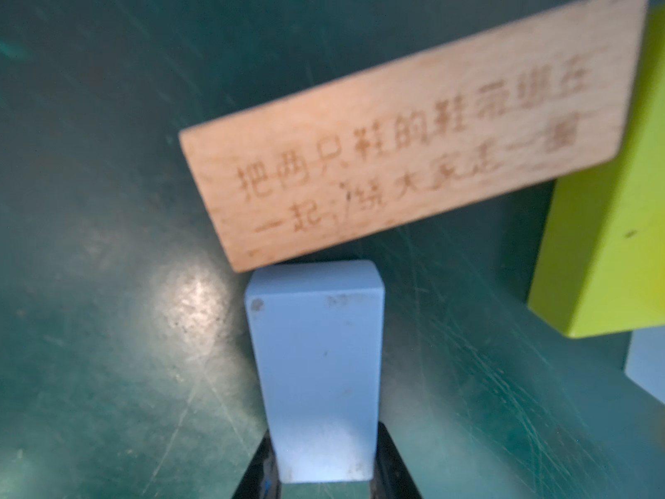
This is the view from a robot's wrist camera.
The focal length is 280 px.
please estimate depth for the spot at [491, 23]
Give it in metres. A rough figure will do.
0.05 m.
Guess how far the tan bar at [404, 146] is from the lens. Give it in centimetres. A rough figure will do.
5 cm.
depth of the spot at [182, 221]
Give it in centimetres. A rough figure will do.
6 cm.
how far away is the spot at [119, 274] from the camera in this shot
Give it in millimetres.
65 mm.
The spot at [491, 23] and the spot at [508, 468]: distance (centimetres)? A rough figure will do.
14 cm.
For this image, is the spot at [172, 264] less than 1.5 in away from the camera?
No.
